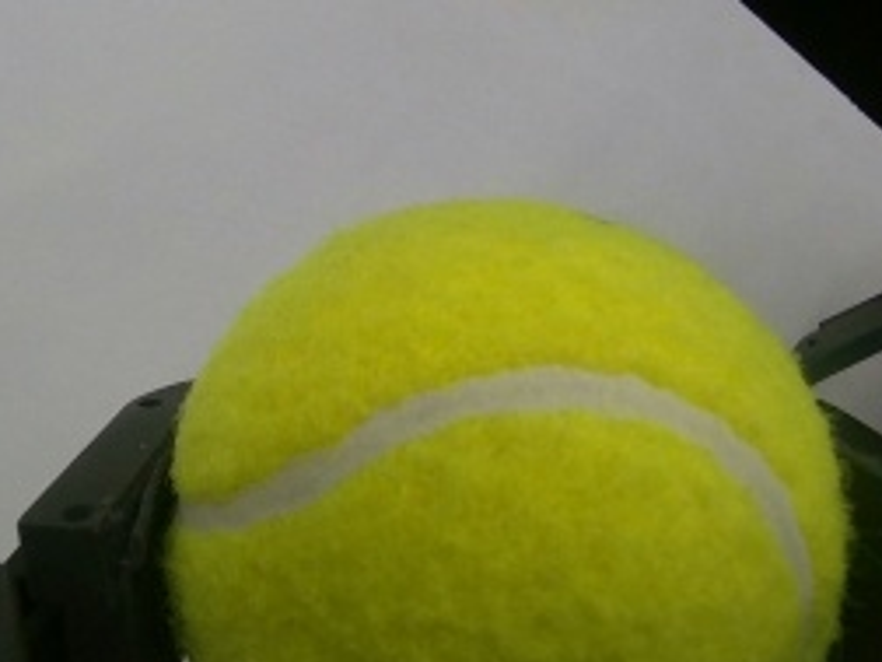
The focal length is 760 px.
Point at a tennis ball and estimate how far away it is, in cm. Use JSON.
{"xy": [509, 534], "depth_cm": 5.8}
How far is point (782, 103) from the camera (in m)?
0.364
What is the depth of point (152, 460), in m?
0.083
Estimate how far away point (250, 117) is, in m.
0.258
